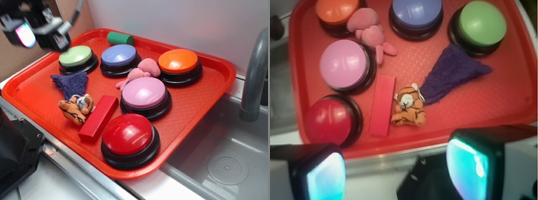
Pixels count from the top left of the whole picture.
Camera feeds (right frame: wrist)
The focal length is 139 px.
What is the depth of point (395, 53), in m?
0.21
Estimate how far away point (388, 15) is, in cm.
21.5
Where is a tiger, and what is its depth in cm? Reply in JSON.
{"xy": [408, 111], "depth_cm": 19.1}
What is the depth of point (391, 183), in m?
0.21
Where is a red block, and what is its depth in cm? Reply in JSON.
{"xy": [382, 105], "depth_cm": 20.4}
